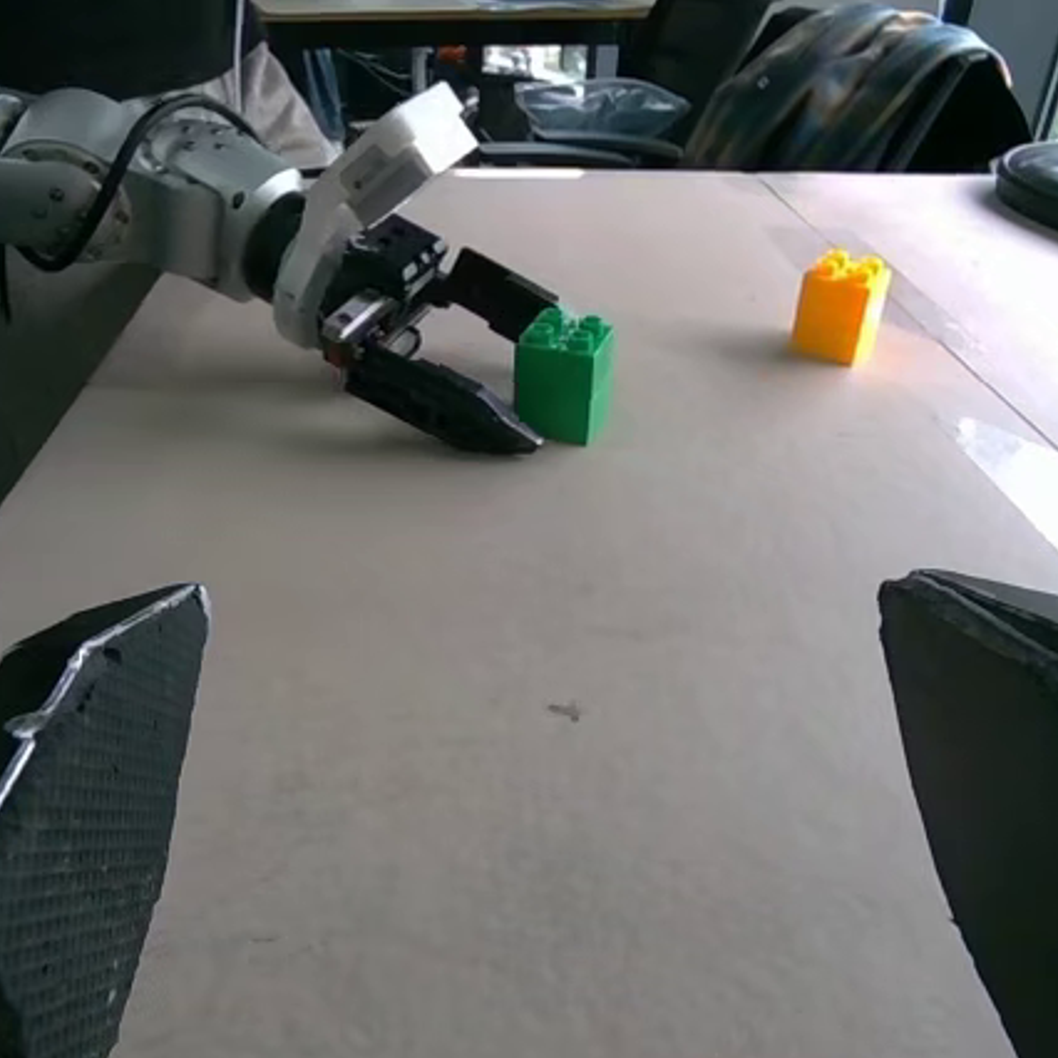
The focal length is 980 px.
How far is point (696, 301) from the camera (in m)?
0.49
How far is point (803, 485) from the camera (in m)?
0.34
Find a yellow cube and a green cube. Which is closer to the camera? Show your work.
Yellow cube: at (840, 296), depth ≈ 42.8 cm
Green cube: at (565, 353), depth ≈ 35.4 cm
Compare the depths: 35.4 < 42.8
Answer: green cube
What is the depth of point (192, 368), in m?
0.42
